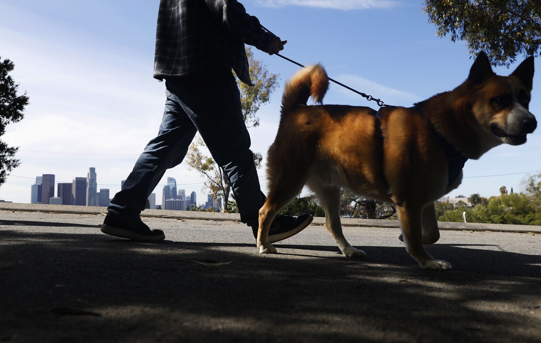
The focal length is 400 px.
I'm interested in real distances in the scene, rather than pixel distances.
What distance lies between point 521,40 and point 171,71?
1342 centimetres

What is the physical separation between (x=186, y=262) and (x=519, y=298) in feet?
6.45

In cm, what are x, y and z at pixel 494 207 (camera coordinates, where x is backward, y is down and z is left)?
(-5283, 472, -2974)

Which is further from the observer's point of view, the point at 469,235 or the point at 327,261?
the point at 469,235

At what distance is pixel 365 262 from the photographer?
10.2 feet

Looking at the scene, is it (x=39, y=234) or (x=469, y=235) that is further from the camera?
(x=469, y=235)

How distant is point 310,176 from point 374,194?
0.53 meters

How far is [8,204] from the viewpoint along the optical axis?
8.17 meters

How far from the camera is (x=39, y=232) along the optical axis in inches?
153

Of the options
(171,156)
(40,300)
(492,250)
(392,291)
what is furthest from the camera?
(492,250)

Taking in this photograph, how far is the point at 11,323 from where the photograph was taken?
1393 millimetres

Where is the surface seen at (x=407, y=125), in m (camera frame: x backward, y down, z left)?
(-3.02, -0.35, -1.04)

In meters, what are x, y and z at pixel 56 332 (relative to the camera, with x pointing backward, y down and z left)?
(-1.33, 0.54, 0.72)

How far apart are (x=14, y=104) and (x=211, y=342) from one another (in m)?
19.8

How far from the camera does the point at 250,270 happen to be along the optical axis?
249 centimetres

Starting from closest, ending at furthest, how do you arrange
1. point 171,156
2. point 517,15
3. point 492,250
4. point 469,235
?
point 171,156, point 492,250, point 469,235, point 517,15

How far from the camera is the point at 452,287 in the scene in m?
2.34

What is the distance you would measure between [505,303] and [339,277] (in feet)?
2.89

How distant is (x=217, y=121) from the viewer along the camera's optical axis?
330 centimetres

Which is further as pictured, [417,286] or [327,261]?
[327,261]

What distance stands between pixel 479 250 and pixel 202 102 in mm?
3249

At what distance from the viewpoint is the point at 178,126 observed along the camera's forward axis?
11.7 ft

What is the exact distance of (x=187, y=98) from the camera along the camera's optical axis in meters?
3.33
